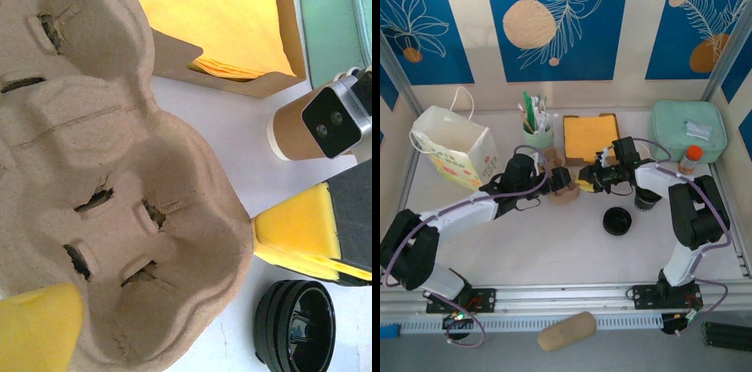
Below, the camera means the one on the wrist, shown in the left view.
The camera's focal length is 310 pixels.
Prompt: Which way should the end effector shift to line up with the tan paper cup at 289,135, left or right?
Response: right

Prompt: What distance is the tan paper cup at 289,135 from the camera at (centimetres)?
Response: 33.2

